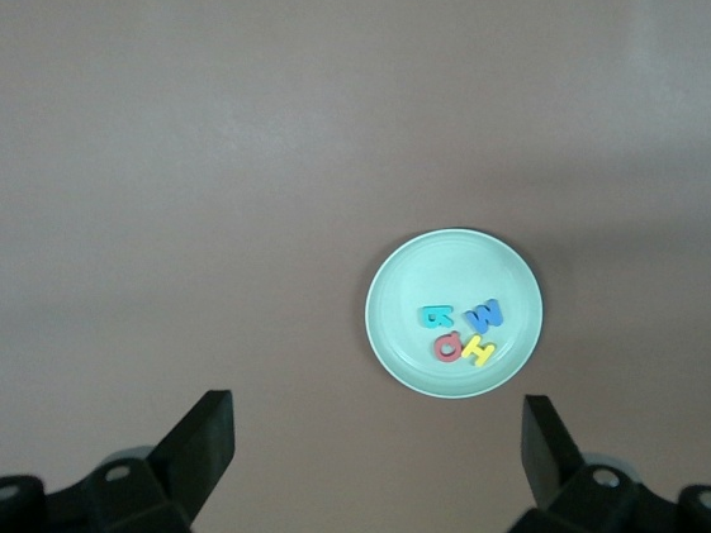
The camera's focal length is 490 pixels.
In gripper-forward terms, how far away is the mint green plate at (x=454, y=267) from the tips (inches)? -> I'd say 16.0 in.
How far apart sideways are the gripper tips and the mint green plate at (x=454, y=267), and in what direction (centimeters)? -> About 6.1 cm to the right.
